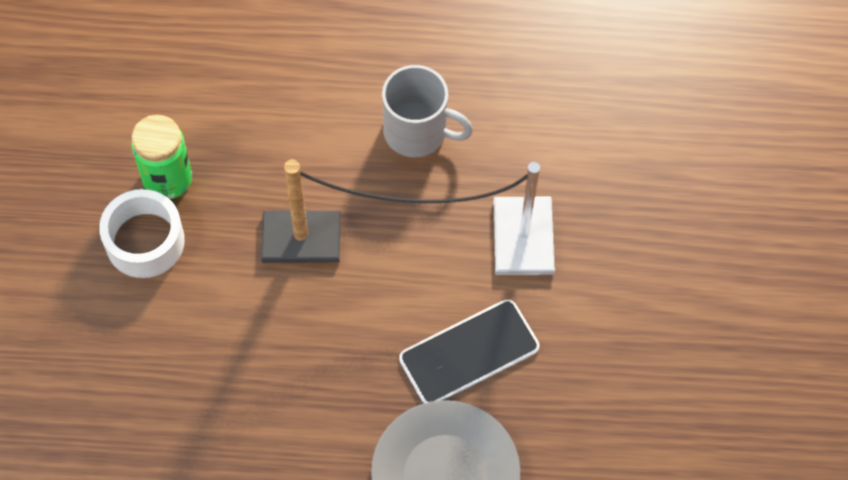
**Find the real distance, not the image one, between the mug at (418, 112) and the roll of tape at (133, 208).**
0.4 m

**How wide must the gripper open to fit around the mug at (418, 112)?**
0.1 m

**Could you tell me the width of the roll of tape at (133, 208)?**
0.1 m

**If I'm looking through this camera, how far away is the phone at (469, 352)?**
2.0 m

